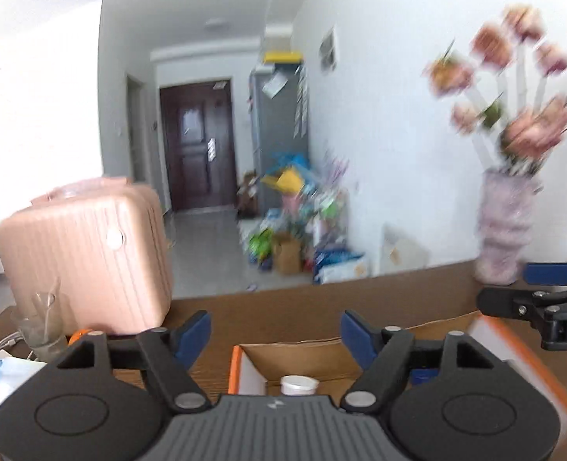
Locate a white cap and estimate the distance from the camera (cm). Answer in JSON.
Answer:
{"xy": [298, 385], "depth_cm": 29.5}

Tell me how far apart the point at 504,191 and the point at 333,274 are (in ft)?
4.462

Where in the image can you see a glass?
[43, 326]

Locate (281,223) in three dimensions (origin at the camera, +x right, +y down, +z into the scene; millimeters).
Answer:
(-20, -67, 2710)

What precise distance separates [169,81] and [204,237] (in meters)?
2.695

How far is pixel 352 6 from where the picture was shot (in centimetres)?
139.5

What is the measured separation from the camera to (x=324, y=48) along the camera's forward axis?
1988mm

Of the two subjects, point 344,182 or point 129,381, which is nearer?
point 129,381

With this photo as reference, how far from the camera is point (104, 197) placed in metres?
0.348

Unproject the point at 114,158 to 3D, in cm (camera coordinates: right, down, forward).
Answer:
(-168.5, -74.2, 251.7)

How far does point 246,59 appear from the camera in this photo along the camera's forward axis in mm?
4081

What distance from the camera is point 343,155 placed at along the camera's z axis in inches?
80.32

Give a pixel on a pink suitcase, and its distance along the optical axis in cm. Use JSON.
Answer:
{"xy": [83, 256], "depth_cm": 35.2}

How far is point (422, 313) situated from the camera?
0.453 meters

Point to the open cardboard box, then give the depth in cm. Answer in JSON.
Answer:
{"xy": [298, 346], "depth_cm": 31.4}

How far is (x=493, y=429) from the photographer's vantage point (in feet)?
0.125

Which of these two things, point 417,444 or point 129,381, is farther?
point 129,381

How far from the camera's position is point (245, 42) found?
3735 millimetres

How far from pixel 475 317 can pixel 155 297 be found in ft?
1.531

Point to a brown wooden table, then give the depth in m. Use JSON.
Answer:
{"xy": [279, 303], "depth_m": 0.520}

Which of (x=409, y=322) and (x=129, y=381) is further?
(x=409, y=322)

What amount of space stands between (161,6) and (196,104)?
2.044 m
